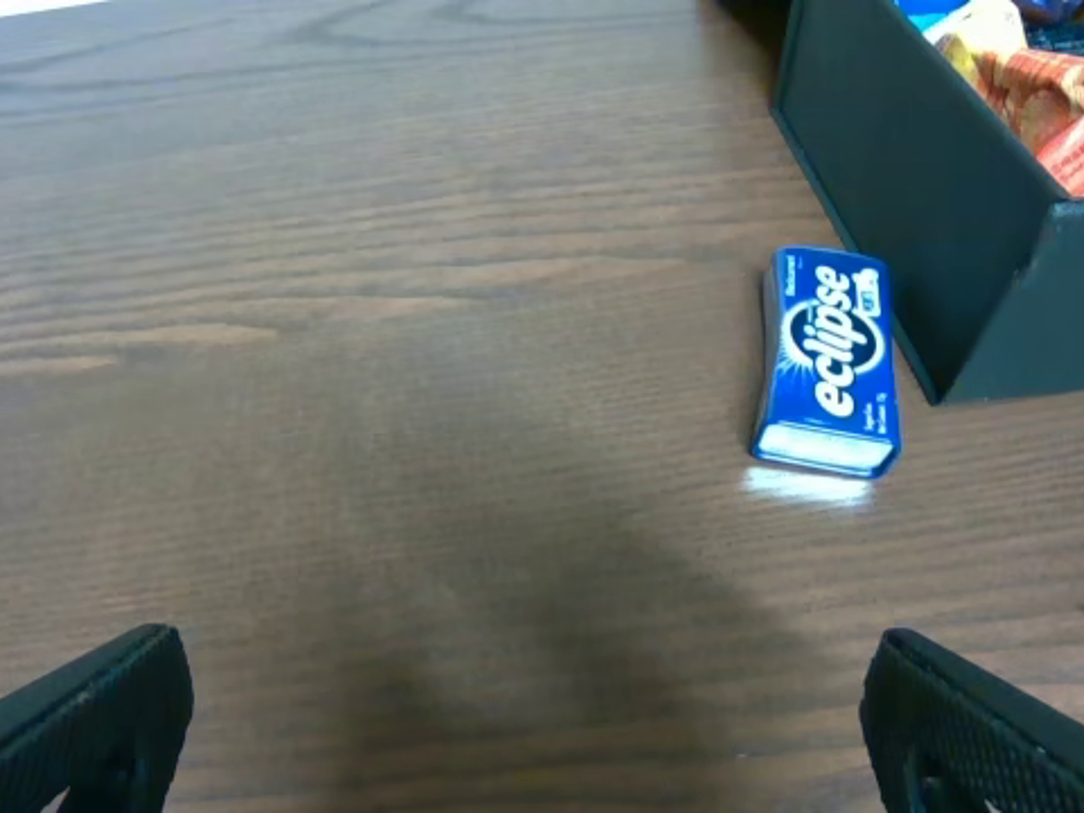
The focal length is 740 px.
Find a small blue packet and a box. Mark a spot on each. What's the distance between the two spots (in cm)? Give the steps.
Small blue packet: pixel (827, 425), depth ≈ 21.0 cm
Box: pixel (1064, 294), depth ≈ 19.8 cm
Gap across the image ≈ 7.0 cm
Depth gap = 21.0 - 19.8 = 1.2 cm
Distance = sqrt(gap across the image^2 + depth gap^2) = sqrt(7.0^2 + 1.2^2) = 7.1 cm
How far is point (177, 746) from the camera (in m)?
0.095
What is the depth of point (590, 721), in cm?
18.6
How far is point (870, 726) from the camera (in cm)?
9.5
